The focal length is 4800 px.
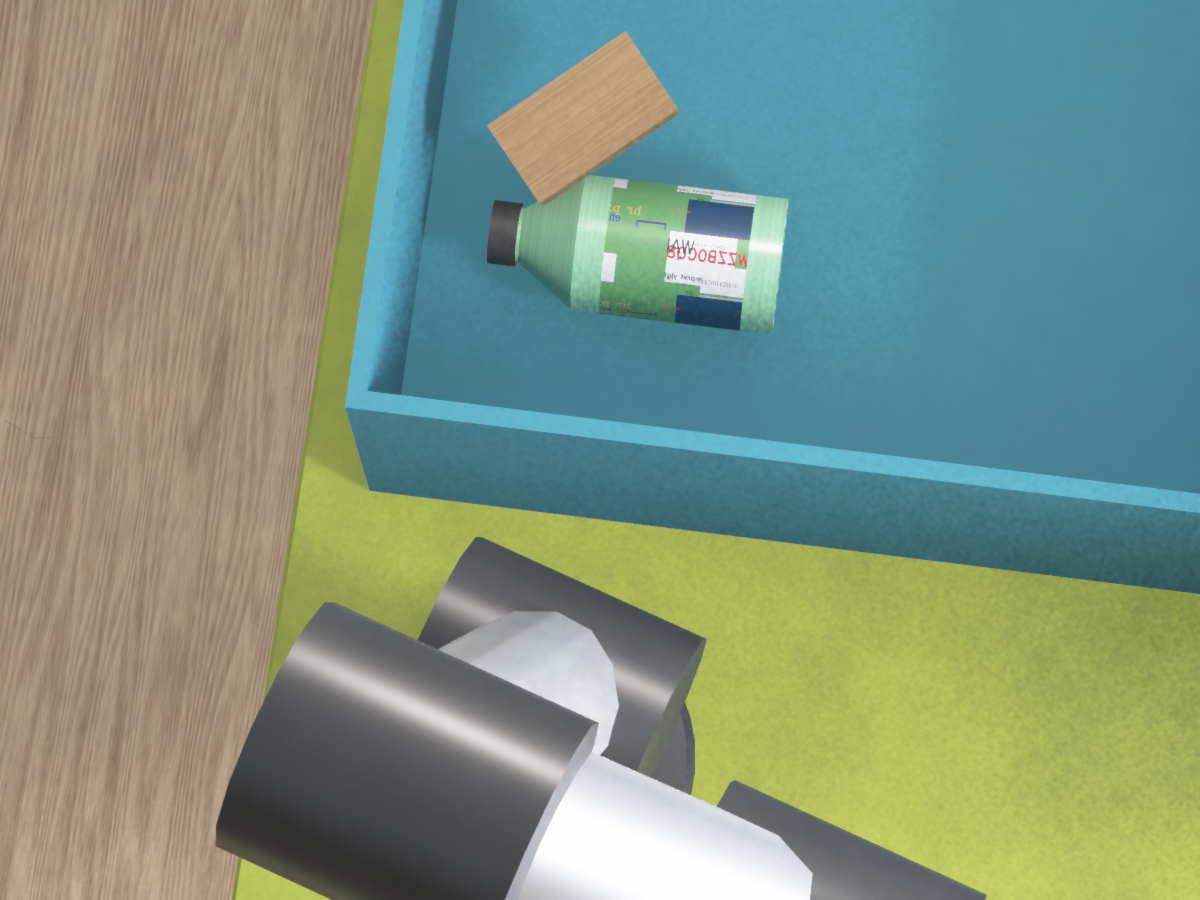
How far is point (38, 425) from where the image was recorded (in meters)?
2.949

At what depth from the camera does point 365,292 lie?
6.921 ft

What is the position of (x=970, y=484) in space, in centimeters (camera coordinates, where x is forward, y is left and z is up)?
(208.6, -16.1, -1.5)

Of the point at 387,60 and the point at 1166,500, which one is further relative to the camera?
the point at 387,60

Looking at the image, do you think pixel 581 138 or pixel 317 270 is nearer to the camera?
pixel 581 138

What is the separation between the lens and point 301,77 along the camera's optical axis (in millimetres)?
2996

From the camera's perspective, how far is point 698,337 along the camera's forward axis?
2275 millimetres

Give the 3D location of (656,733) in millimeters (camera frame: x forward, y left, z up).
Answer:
(2005, -24, -118)

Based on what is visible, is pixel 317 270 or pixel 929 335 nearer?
pixel 929 335

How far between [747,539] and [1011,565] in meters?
0.124

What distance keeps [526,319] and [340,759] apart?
0.626 metres

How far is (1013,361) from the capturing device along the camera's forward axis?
89.35 inches

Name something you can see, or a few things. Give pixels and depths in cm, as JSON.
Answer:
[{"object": "bottle", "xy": [650, 251], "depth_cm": 221.9}]

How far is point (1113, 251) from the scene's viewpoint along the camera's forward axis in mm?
2281

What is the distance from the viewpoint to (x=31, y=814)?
2895mm

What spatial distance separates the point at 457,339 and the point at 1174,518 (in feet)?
1.227

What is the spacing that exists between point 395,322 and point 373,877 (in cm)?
54.9

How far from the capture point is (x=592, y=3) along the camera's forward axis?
231.2 cm
